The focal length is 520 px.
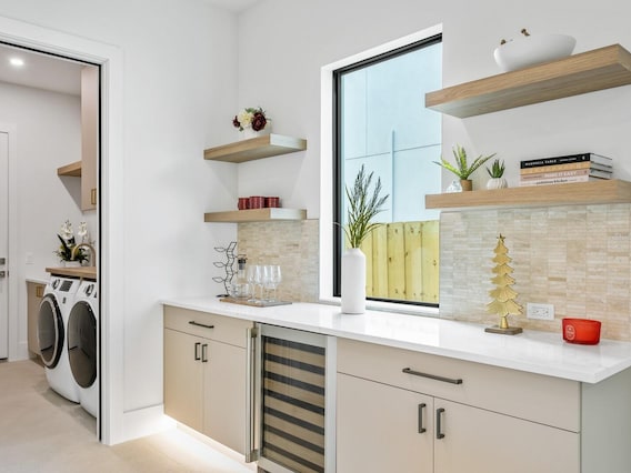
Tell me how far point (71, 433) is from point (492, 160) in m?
2.90

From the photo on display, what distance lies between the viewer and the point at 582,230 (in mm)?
2075

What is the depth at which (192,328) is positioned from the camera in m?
3.05

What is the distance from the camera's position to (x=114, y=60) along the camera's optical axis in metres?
3.10

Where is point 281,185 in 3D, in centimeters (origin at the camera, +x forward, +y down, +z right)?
(340, -33, -22)

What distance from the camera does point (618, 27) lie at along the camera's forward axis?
6.56 feet

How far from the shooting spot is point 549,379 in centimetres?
154

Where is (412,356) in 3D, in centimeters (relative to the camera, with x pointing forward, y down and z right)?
(191, 44, 35)

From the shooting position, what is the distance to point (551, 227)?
216 cm

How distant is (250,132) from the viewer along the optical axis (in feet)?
11.1

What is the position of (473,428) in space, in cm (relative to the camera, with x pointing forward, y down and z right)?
(171, 63, 52)

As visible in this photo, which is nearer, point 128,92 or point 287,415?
point 287,415

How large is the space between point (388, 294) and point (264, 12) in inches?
82.5

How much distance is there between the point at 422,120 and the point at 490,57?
0.53m

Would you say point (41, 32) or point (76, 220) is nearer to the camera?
point (41, 32)

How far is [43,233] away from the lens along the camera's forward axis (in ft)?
16.9

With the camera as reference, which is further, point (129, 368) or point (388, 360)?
point (129, 368)

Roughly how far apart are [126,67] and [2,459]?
2352 millimetres

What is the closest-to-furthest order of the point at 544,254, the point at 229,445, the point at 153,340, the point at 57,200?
1. the point at 544,254
2. the point at 229,445
3. the point at 153,340
4. the point at 57,200

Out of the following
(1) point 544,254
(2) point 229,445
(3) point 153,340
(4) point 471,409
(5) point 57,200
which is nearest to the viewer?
(4) point 471,409

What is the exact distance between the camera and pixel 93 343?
10.9 ft

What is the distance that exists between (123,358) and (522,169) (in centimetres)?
247

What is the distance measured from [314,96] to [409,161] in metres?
0.76
